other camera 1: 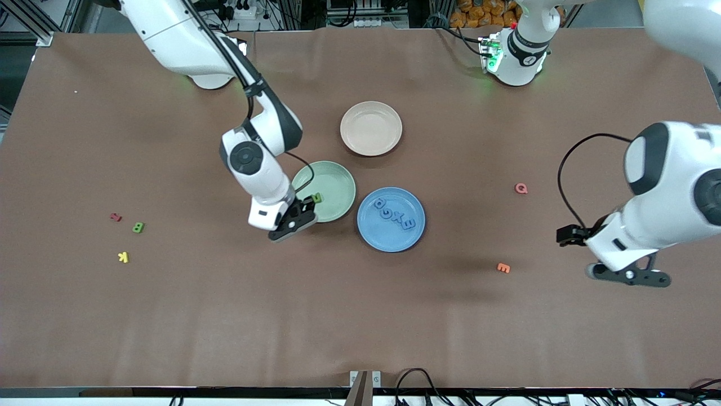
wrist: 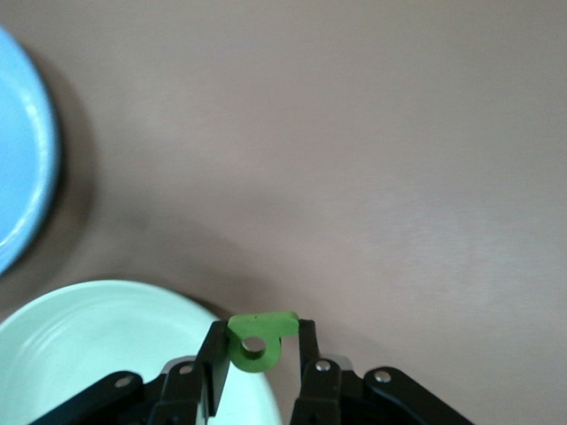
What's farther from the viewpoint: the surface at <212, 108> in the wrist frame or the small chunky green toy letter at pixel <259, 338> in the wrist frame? The surface at <212, 108> in the wrist frame is more distant.
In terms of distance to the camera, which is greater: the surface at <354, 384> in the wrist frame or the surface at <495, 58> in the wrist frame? The surface at <495, 58> in the wrist frame is more distant.
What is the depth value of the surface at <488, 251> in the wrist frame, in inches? Roughly 8.4 inches.
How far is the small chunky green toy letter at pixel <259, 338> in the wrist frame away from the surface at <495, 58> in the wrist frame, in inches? Approximately 8.7 inches.
